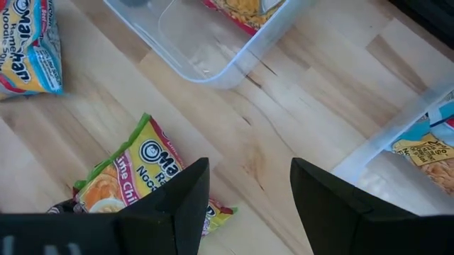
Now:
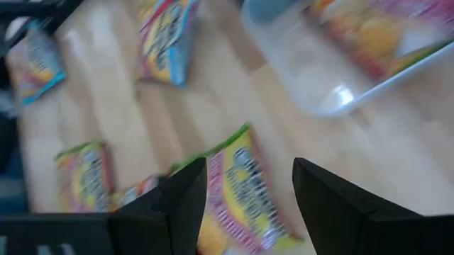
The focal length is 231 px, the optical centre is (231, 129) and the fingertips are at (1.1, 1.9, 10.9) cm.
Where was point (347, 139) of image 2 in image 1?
[248, 103]
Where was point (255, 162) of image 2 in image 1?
[165, 152]
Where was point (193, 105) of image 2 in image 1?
[81, 110]
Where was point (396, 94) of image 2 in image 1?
[279, 51]
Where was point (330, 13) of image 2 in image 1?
out of view
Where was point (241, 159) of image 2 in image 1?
[149, 153]
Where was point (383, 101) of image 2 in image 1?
[269, 60]
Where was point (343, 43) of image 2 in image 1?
[220, 9]
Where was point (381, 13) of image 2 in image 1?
out of view
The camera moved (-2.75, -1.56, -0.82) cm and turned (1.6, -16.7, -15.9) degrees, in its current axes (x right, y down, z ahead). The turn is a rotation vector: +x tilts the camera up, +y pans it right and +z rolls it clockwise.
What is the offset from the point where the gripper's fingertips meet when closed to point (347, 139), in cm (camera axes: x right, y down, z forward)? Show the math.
In image 1: (248, 103)
Lens distortion: small
With the camera's turn undone = (248, 103) rotated by (-1.6, 16.7, 15.9) degrees = (324, 124)
Disparity in x = 324 - 347 = -23 px
Pixels from centre = 324 - 231 = 93 px
Depth = (focal length * move right - pixels from centre * move ahead) / disparity = (231 * (-2.75) - 93 * (-0.82)) / (-23) = (-635.25 - (-76.26)) / (-23) = -558.99 / (-23) = 24.3 cm
Right of the camera: about 12.4 cm
Down from the camera: about 1.0 cm
Offset = (right, down, depth) - fingertips = (12.4, 1.0, 24.3) - (1.1, 1.9, 10.9) = (11.3, -0.9, 13.4) cm
Is that point where the fingertips would close? no
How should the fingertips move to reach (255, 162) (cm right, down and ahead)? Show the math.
In image 1: (165, 152)
Lens distortion: small
With the camera's turn undone = (165, 152) rotated by (-1.6, 16.7, 15.9) degrees = (229, 148)
Disparity in x = 229 - 255 = -26 px
Pixels from centre = 229 - 231 = -2 px
Depth = (focal length * move right - pixels from centre * move ahead) / disparity = (231 * (-2.75) - (-2) * (-0.82)) / (-26) = (-635.25 - 1.64) / (-26) = -636.89 / (-26) = 24.5 cm
Right of the camera = (x - centre x) * depth / focal length = (255 - 231) * 24.5 / 231 = 2.5 cm
Down from the camera = (y - centre y) * depth / focal length = (162 - 129) * 24.5 / 231 = 3.5 cm
Offset = (right, down, depth) - fingertips = (2.5, 3.5, 24.5) - (1.1, 1.9, 10.9) = (1.4, 1.6, 13.6) cm
Is that point where the fingertips would close? no
